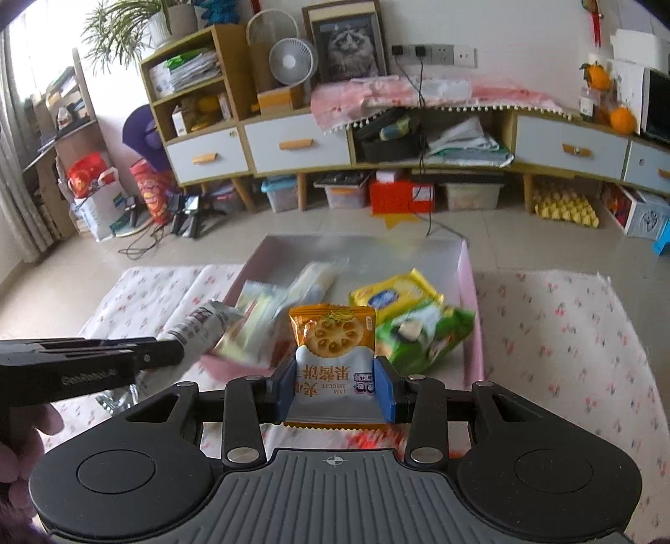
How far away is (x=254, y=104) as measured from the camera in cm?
100.0

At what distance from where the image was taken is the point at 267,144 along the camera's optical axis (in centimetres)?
101.0

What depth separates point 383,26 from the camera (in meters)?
0.84

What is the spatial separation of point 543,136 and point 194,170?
51.68 inches

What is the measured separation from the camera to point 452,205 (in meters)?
1.05

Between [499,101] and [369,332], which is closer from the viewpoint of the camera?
[369,332]

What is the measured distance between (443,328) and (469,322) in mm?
31

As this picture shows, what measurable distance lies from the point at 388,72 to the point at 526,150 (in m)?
0.58

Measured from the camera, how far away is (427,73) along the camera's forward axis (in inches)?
35.95

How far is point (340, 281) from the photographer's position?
0.38 meters

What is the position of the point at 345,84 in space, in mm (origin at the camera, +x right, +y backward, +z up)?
(32, -902, 697)

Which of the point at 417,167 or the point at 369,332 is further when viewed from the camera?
the point at 417,167

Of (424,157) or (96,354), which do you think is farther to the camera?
(424,157)

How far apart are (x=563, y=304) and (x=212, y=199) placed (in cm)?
130.6

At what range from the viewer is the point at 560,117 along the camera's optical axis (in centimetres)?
68.6

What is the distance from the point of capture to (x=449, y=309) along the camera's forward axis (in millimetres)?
265

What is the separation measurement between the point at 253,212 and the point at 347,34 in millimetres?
834

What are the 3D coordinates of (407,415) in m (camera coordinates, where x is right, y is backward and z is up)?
(0.022, -0.089, -0.039)

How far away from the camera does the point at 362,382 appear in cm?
12.5

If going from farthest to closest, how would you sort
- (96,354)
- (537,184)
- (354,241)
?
(537,184), (354,241), (96,354)

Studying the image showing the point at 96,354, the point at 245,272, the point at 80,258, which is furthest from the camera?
the point at 80,258

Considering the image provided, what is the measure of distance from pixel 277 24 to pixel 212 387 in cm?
124.7

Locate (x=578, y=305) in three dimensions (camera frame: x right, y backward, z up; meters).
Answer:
(0.285, -0.287, -0.020)
